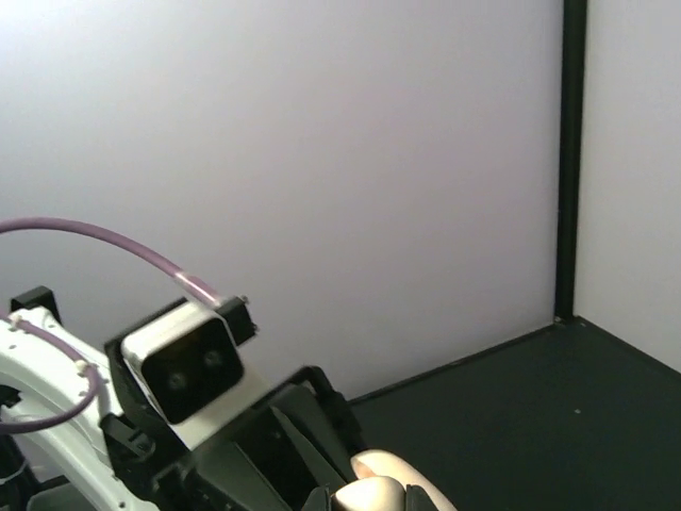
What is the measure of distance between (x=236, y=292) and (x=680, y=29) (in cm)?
72.8

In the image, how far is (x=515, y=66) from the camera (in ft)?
2.48

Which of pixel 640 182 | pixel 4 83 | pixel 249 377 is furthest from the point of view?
pixel 640 182

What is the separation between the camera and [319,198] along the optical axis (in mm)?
719

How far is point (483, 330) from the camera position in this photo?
91.2 cm

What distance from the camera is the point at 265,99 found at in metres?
0.65

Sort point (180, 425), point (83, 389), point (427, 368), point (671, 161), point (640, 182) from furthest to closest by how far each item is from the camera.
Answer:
point (427, 368) > point (640, 182) > point (671, 161) > point (83, 389) > point (180, 425)

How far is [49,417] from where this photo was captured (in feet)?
1.44

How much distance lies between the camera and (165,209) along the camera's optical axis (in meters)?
0.65

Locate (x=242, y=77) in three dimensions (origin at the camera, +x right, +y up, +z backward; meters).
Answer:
(-0.133, 0.242, -0.630)

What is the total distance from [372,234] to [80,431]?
489 mm

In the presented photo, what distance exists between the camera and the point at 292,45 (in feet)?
2.09

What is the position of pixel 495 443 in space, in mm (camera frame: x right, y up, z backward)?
(226, -273, -658)

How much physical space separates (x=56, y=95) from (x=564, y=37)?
0.77 meters

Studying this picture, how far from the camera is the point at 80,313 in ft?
2.17

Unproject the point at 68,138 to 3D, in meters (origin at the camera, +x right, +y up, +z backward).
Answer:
(-0.342, 0.147, -0.590)

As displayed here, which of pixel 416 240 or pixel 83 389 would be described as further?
pixel 416 240

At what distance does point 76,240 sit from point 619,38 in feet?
2.78

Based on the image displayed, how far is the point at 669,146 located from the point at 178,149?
0.70 m

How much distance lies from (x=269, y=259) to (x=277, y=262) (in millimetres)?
13

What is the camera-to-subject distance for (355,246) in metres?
0.77

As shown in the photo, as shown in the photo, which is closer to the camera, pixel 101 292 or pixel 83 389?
pixel 83 389

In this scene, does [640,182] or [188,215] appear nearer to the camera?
[188,215]
